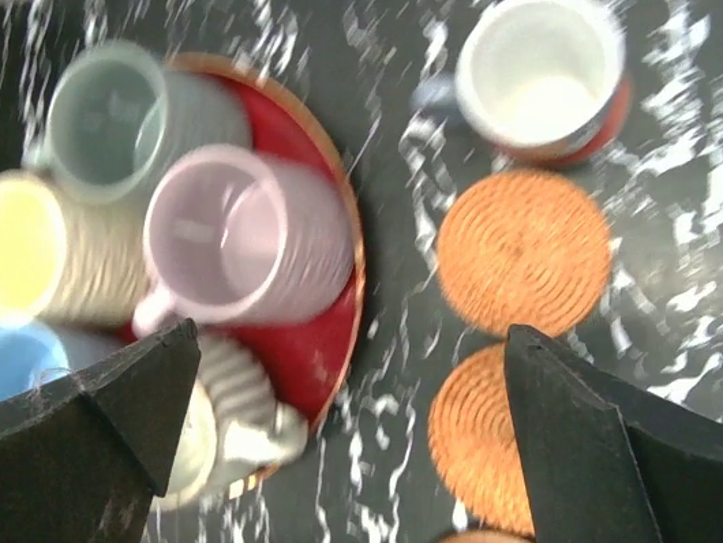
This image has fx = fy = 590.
- Nudging the cup sideways with fingers on its left side in the camera's view: toward the gripper or away from the gripper?
A: away from the gripper
B: toward the gripper
- B: toward the gripper
- If the camera turned toward the cup and badly overshot, from which edge of the view would the cup leave, right or left?
A: right
B: left
- A: right
